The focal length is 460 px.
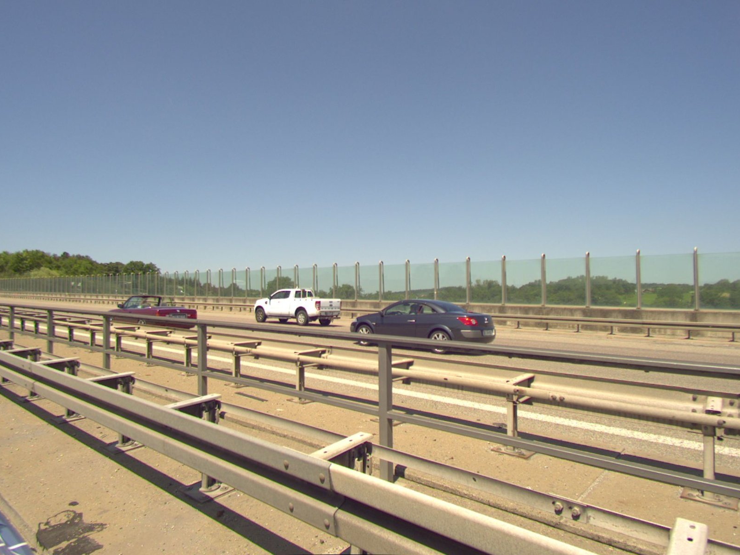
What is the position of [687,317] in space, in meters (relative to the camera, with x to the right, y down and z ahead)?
(12.75, 1.54, 19.31)

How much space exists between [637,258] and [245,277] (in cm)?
2791

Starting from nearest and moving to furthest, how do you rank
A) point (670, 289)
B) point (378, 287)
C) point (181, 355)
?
1. point (181, 355)
2. point (670, 289)
3. point (378, 287)

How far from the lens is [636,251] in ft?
66.7

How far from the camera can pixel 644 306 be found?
20.3 meters

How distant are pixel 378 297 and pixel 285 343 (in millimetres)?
15753

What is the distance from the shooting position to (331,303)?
21.0 meters

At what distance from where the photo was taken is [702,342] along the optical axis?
17527 mm

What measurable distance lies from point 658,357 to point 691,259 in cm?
901

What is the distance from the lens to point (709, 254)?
19030mm

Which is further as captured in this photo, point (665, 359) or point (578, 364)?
point (665, 359)

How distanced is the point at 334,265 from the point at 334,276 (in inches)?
30.2

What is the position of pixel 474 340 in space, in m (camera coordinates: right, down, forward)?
(2.52, 1.49, 11.36)

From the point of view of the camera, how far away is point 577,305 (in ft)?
72.3

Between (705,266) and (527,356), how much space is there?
11.9m

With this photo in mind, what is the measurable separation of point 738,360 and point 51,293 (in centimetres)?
8236

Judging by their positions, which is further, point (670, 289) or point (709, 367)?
point (670, 289)

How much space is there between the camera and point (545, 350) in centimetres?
1039

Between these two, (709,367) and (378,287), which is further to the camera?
(378,287)

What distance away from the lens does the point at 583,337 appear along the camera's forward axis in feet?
36.2

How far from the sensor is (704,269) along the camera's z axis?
19027mm

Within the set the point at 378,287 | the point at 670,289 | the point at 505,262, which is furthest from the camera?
the point at 378,287

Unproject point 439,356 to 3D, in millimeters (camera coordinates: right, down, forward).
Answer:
(1676, 1884, 11470)
